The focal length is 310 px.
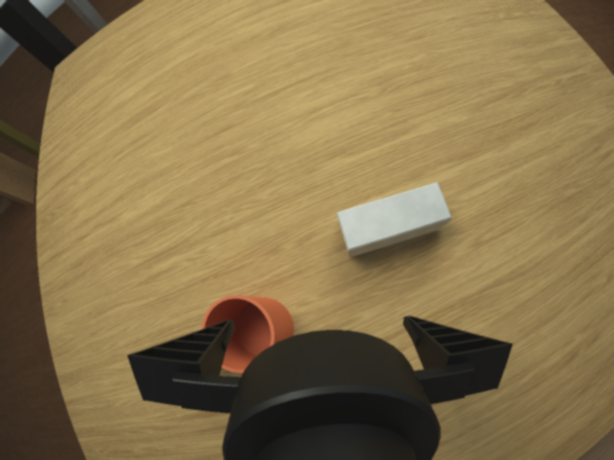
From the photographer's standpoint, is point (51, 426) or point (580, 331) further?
point (51, 426)

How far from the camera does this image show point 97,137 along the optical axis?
443 millimetres

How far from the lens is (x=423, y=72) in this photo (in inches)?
14.22

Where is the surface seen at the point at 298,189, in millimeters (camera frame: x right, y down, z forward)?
(-9, -47, 350)

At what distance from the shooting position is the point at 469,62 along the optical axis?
354mm

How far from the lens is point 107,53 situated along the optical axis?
51.4cm

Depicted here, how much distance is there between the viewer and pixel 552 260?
0.914 feet

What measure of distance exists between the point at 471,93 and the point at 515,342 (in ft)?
1.037

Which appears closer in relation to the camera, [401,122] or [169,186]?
[401,122]

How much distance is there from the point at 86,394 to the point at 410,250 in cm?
50.2

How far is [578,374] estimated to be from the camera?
238mm

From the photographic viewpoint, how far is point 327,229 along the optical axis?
334 mm

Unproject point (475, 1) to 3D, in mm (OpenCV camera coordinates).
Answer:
(301, -409, 383)

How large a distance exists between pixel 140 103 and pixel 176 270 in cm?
30.3

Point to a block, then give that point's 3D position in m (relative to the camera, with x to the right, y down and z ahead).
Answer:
(393,219), at (0.081, -0.009, 0.278)

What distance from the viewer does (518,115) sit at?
324 mm

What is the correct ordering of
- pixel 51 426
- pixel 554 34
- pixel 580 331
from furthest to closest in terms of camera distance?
1. pixel 51 426
2. pixel 554 34
3. pixel 580 331

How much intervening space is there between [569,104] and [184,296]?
604 millimetres

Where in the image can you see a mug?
[249, 327]
